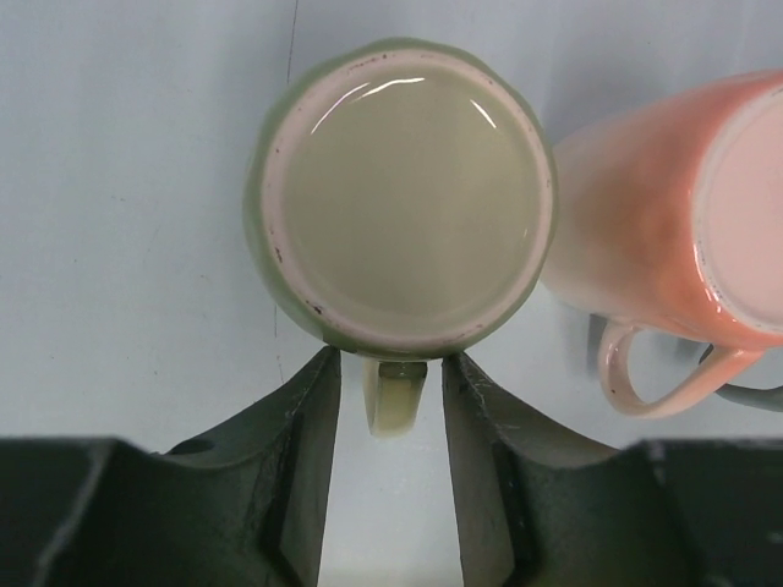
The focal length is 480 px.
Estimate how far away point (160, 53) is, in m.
0.18
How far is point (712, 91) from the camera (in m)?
0.14
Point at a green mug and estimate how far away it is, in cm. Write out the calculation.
Position in the image: (404, 196)
Opposite edges: (294, 318), (507, 86)
Apparent size = sqrt((507 - 294)^2 + (318 - 86)^2) = 315 px
Actual size ≈ 7.7 cm
Distance from the camera = focal length * actual size / apparent size = 480 * 7.7 / 315 = 11.7 cm
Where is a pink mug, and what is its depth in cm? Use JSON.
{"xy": [636, 245], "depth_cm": 14.4}
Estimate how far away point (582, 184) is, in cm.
16.9
